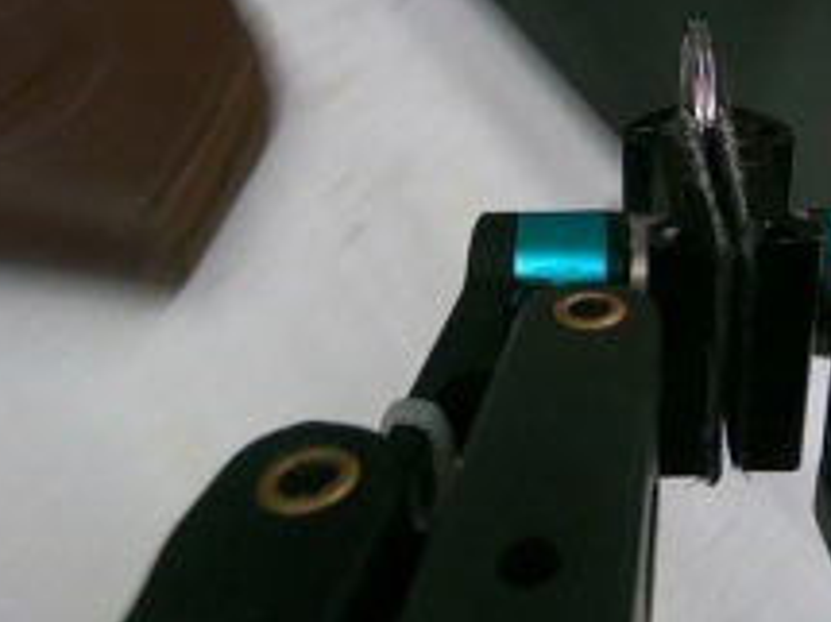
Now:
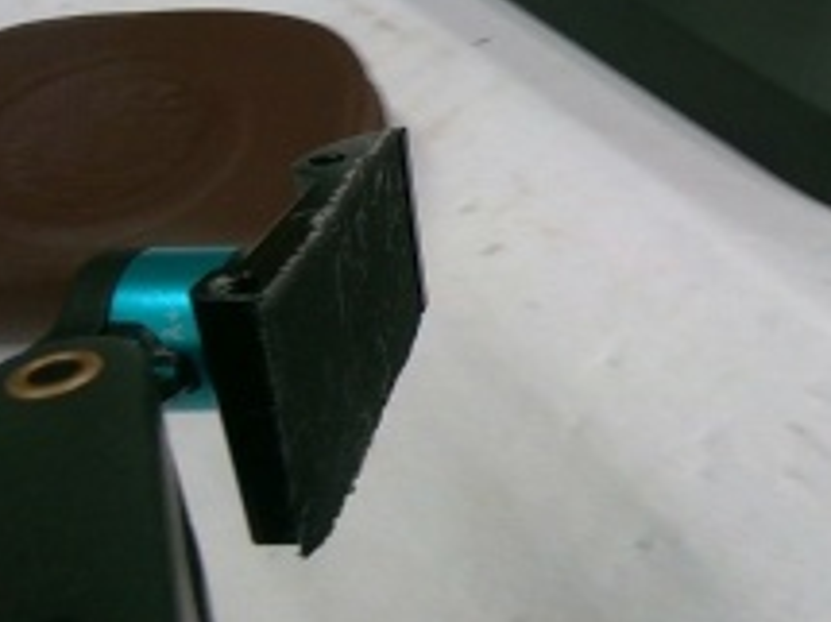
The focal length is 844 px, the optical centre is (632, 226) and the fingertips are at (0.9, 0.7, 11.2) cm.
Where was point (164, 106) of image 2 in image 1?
[12, 30]
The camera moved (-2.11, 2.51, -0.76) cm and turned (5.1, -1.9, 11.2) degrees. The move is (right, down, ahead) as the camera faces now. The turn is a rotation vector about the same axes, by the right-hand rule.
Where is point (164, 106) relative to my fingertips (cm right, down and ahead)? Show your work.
In image 1: (12, 30)
Lens distortion: small
Corrected for the turn = (12, 30) rotated by (-5.1, 1.9, -11.2) degrees = (42, 227)
Parallax in x = 42 − 164 = -122 px
Pixels from centre = 42 − 632 = -590 px
Depth = (focal length × move right − pixels from centre × move ahead) ÷ parallax = (844 × (-2.11) − (-590) × (-0.76)) ÷ (-122) = (-1780.84 − 448.4) ÷ (-122) = -2229.24 ÷ (-122) = 18.3 cm
Right of the camera = (x − centre x) × depth ÷ focal length = (164 − 632) × 18.3 ÷ 844 = -10.1 cm
Down from the camera = (y − centre y) × depth ÷ focal length = (106 − 226) × 18.3 ÷ 844 = -2.6 cm
From the fingertips = (right, down, depth) − fingertips = (-10.1, -2.6, 18.3) − (0.9, 0.7, 11.2) = (-11.0, -3.3, 7.1) cm
Is that point where the fingertips would close? no
